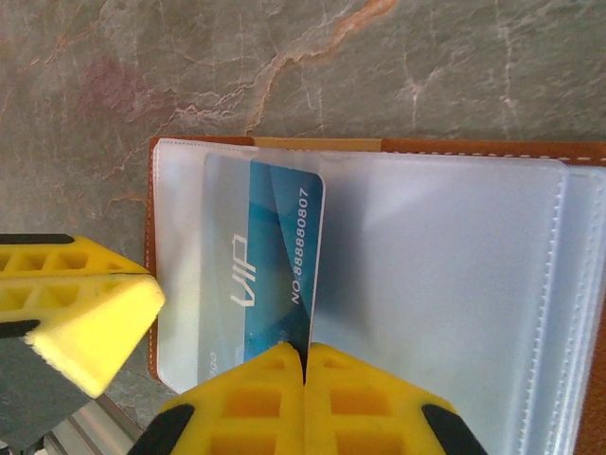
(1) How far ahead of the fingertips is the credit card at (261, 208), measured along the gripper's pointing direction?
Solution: 1.8 cm
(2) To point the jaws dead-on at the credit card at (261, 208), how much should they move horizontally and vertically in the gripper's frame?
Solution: left by 1.2 cm, up by 3.5 cm
